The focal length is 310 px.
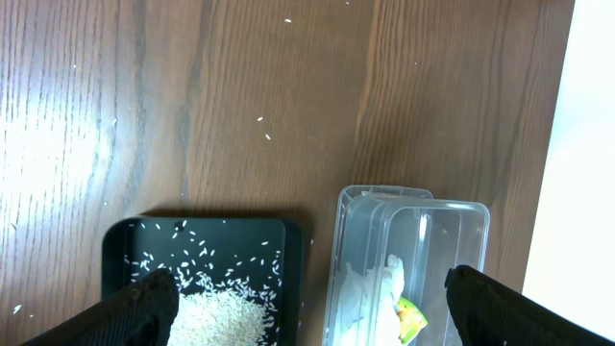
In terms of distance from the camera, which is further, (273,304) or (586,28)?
(586,28)

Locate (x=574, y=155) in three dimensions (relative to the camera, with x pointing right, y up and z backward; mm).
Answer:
(406, 29, -474)

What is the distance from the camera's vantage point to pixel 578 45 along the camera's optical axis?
0.491 meters

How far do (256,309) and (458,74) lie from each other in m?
0.411

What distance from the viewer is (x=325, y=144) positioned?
0.378 metres

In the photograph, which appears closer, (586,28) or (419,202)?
(419,202)

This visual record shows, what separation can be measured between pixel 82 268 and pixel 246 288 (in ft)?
0.544

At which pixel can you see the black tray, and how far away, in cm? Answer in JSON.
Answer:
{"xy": [121, 251], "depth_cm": 31.1}

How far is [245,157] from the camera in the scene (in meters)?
0.348

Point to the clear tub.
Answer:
(433, 231)

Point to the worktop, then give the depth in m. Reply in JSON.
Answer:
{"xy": [240, 96], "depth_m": 0.339}

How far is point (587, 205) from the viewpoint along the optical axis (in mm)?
450

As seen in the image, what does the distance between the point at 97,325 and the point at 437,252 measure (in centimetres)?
39.8

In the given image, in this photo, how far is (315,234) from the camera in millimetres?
385

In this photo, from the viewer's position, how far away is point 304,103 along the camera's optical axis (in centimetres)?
36.4

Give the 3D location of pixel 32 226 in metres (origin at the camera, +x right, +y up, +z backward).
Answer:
(-0.259, -0.049, -0.288)

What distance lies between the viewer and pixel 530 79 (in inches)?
19.05

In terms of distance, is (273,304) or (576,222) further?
(576,222)

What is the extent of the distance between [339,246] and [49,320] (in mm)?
308

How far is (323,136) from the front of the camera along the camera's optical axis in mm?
376
